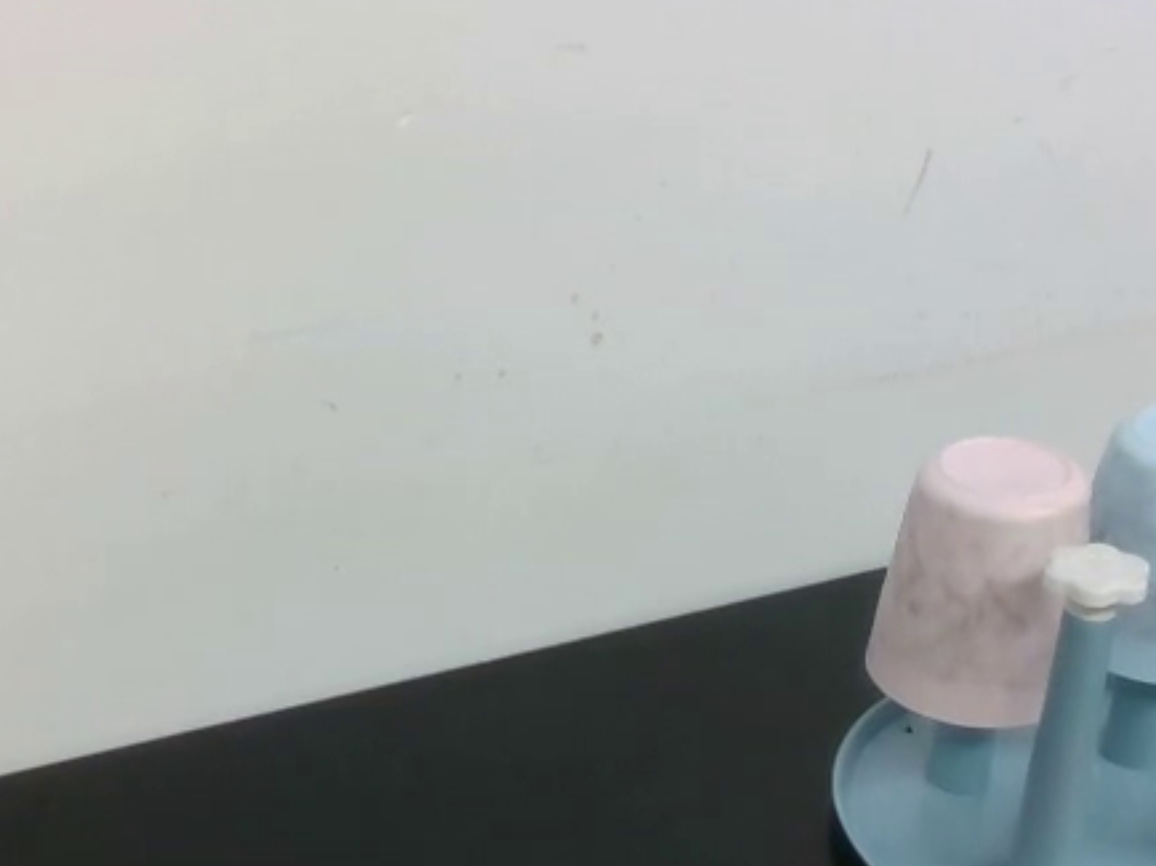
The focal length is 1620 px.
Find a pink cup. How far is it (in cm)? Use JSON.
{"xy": [962, 627], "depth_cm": 57.1}
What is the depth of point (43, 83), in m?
0.544
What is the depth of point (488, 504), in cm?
70.3
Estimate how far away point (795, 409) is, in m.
0.744
